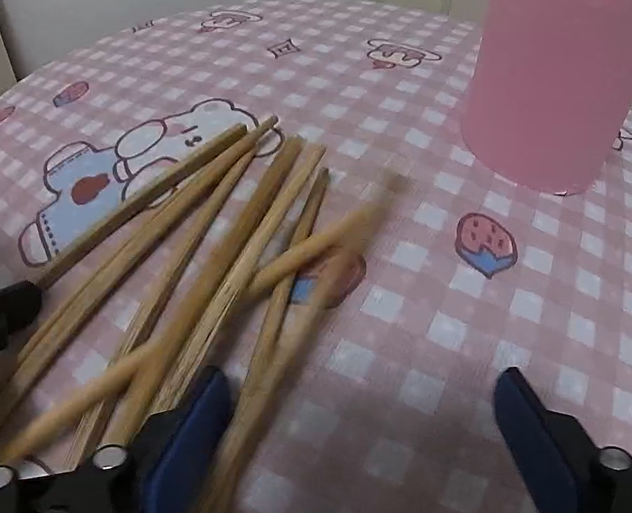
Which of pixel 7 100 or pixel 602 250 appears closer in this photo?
pixel 602 250

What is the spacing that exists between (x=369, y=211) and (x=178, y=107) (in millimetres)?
131

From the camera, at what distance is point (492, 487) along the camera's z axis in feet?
0.33

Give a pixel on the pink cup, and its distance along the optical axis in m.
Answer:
(562,67), 0.135 m

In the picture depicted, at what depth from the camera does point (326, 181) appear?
0.596 ft

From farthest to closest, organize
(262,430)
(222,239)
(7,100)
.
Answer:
(7,100) → (222,239) → (262,430)

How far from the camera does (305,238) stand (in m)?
0.16

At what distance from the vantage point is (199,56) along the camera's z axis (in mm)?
266

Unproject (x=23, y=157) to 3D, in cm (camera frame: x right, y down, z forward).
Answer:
(-17.1, -5.7, 20.2)

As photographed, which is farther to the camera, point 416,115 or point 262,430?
point 416,115

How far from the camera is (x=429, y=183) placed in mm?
182

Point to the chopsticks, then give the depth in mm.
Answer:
(242, 230), 153 mm

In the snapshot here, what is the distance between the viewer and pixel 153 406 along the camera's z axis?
0.11 metres

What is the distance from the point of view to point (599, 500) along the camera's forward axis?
58mm

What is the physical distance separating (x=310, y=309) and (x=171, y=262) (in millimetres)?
54

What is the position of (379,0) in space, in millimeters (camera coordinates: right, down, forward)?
(220, -988, 1431)

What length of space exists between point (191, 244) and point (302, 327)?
0.05 metres

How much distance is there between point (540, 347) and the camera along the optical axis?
0.13m

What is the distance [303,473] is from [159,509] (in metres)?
0.05
